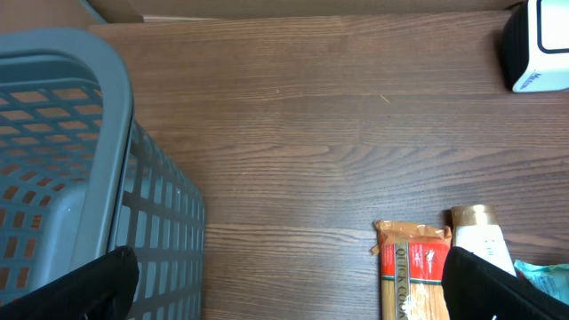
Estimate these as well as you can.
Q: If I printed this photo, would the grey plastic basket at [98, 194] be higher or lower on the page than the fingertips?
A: higher
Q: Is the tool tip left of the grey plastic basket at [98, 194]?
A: no
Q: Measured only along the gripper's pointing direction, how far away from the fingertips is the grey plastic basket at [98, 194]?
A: 5.4 centimeters
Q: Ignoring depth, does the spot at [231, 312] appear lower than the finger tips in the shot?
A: yes
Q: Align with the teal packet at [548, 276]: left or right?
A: right
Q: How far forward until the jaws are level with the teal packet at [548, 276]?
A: 17.0 centimeters
